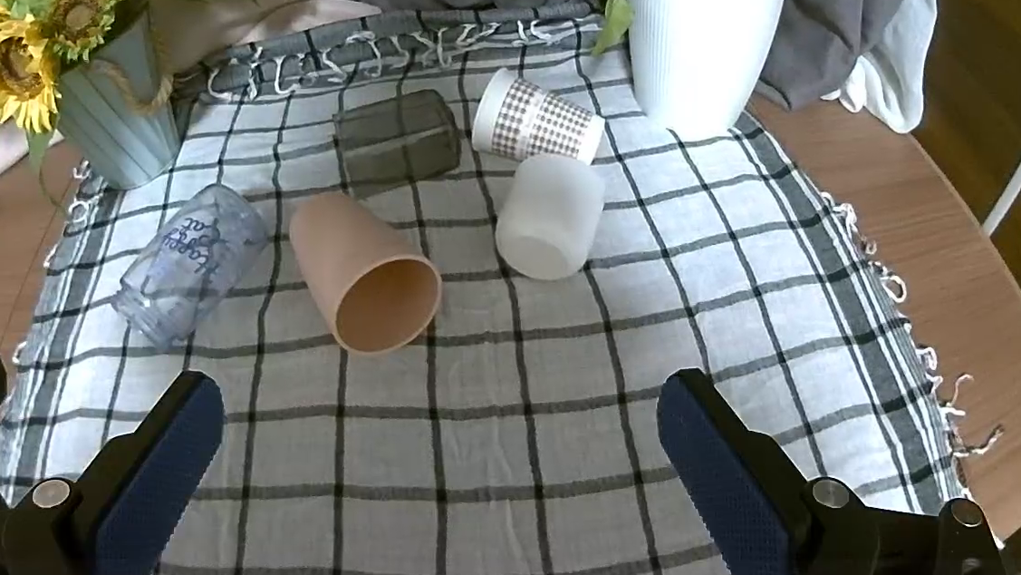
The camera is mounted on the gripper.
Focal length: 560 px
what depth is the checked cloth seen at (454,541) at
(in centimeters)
26.8

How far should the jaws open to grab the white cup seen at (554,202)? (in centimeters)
6.3

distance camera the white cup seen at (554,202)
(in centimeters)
35.4

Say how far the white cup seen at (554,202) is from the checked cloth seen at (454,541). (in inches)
8.5

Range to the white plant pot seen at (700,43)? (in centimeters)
38.8

